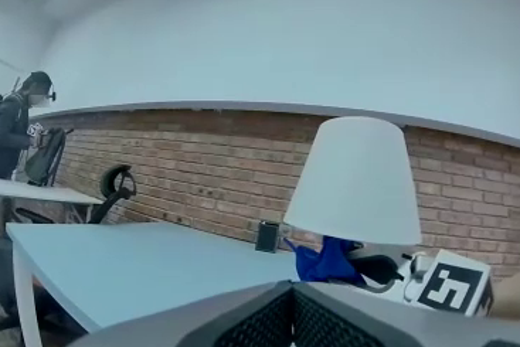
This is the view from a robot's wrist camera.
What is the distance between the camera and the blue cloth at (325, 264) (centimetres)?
27.0
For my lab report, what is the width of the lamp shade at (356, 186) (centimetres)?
16.3
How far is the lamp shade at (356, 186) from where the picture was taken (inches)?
10.6
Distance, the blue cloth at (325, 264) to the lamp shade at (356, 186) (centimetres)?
11.1
